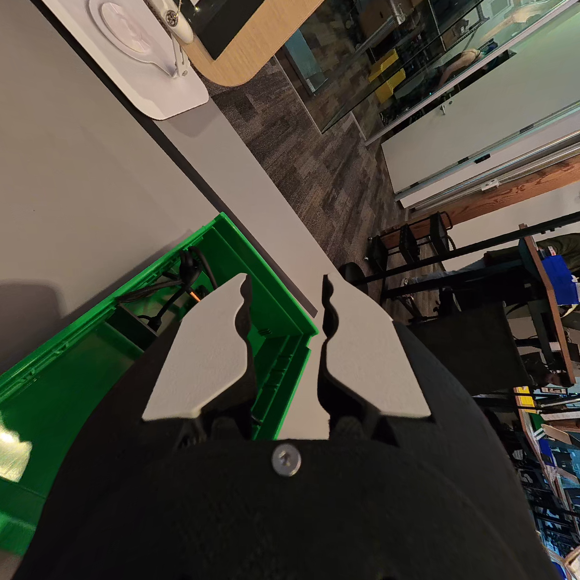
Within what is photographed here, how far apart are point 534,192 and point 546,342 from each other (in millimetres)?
1280

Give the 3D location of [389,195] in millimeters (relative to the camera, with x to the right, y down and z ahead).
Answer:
(1494, -1426, 3663)

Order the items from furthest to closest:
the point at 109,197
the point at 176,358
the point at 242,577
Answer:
the point at 109,197 > the point at 176,358 > the point at 242,577

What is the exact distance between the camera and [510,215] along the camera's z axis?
3.941 metres

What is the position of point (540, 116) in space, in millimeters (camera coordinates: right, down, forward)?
(2855, -1979, 2770)

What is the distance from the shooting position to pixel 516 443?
3610 mm

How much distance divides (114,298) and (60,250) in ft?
0.418

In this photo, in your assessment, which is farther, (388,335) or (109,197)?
(109,197)

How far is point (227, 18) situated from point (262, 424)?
1.448 ft

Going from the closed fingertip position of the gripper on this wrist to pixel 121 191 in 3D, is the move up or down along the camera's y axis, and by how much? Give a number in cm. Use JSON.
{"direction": "up", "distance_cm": 11.6}

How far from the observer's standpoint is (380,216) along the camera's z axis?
3.166 m

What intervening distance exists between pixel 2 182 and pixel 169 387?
1.039 ft

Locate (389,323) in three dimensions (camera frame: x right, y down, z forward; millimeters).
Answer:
(38, 13, 93)

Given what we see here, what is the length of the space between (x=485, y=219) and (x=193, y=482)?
5378 millimetres

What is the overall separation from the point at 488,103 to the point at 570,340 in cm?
301.4

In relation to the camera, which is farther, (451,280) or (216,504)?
(451,280)

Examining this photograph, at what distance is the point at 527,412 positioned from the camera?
10.057 feet

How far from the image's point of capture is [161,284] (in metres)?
0.231

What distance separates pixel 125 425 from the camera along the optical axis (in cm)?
6.0

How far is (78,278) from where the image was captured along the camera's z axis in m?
0.255

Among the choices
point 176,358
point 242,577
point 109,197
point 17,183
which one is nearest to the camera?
point 242,577

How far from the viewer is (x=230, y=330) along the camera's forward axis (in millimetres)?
89

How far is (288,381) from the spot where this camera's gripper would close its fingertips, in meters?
0.210

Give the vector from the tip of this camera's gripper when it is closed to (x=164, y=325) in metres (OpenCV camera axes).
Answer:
(-0.155, 0.051, 0.158)

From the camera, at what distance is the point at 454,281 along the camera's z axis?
84.27 inches

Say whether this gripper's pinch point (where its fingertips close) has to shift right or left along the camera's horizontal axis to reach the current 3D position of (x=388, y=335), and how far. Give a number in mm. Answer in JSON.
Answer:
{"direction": "right", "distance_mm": 37}

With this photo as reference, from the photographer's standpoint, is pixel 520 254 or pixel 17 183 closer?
pixel 17 183
